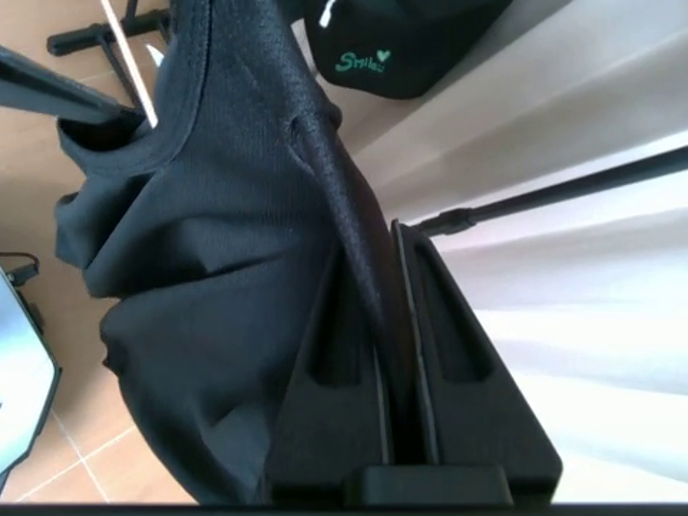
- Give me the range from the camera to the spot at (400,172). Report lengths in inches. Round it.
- 41 in.
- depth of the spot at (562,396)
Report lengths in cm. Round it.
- 91 cm.
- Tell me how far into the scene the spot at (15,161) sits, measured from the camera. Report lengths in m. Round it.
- 1.05 m.
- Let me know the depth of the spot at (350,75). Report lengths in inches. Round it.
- 32 in.
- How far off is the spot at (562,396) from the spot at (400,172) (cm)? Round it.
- 57 cm.
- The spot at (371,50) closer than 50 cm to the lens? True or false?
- False.
